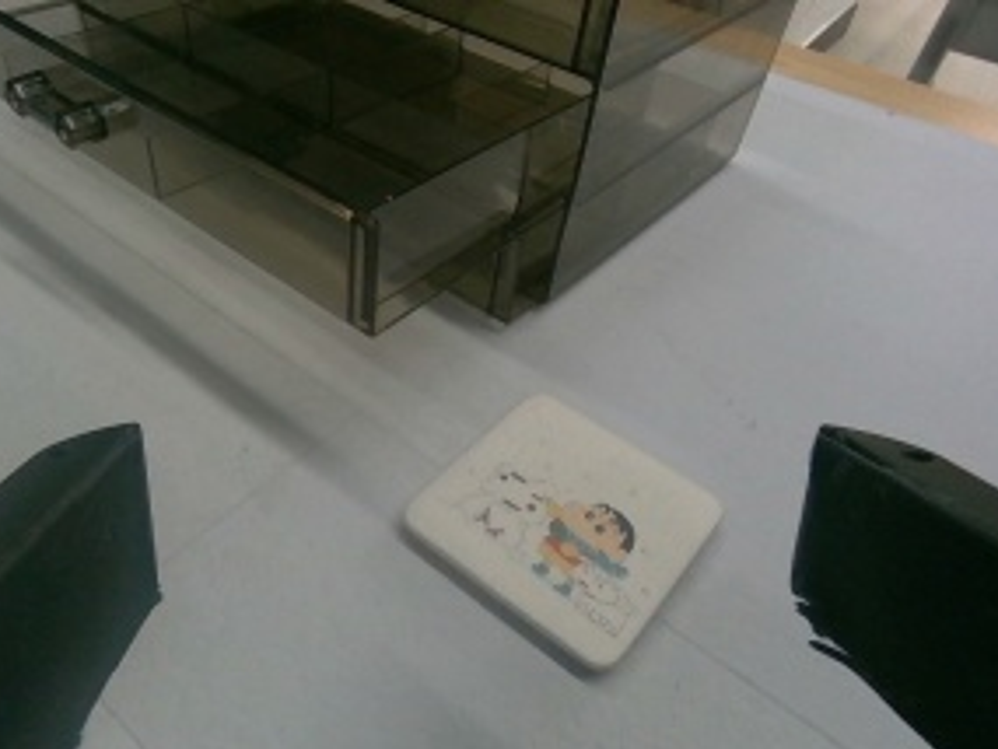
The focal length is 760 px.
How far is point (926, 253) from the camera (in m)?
0.27
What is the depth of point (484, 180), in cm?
18.3
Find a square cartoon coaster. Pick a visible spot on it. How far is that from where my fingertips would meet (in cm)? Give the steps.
Where the fingertips would meet: pixel (465, 463), depth ≈ 11.2 cm
Square cartoon coaster: pixel (558, 516), depth ≈ 18.2 cm
Ahead = object depth - fingertip depth = 18.2 - 11.2 = 7.0 cm
Right of the fingertips ≈ 2.8 cm
Down from the fingertips ≈ 1.7 cm
Straight-line distance = √(ahead² + right² + down²) = √(7.0² + 2.8² + 1.7²) = 7.7 cm
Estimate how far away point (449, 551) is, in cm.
17.5
